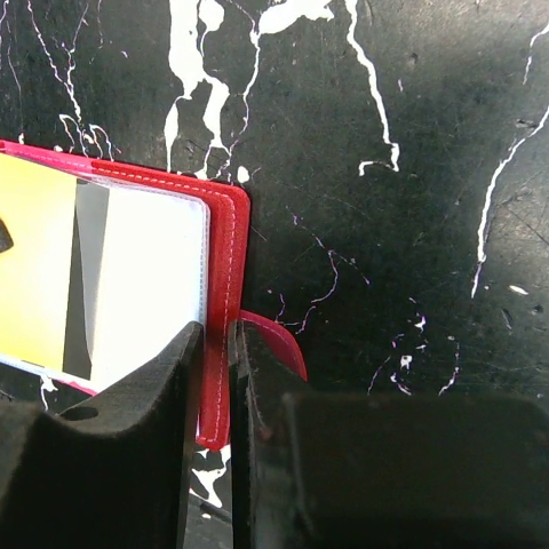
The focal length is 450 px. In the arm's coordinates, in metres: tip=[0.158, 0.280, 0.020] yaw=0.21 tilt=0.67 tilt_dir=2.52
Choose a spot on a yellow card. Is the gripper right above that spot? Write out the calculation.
Yellow card: pixel (29, 195)
Where the gripper would land: (219, 325)
Offset right in the picture ≈ -0.069 m
Offset up in the picture ≈ 0.039 m
Picture right, in the arm's axes = (cos(yaw), sin(yaw)) = (cos(0.21), sin(0.21)) = (0.978, 0.208)
Picture up, in the arm's axes = (-sin(yaw), cos(yaw)) = (-0.208, 0.978)
Move = offset right × picture right + offset up × picture up = -0.069 × (0.978, 0.208) + 0.039 × (-0.208, 0.978) = (-0.076, 0.024) m
New position = tip + move = (0.158, 0.280) + (-0.076, 0.024) = (0.082, 0.304) m
Distance to move = √((-0.076)² + 0.024²) = 0.080 m
Lined up (within 0.02 m)? 0.080 ≥ 0.02, so no
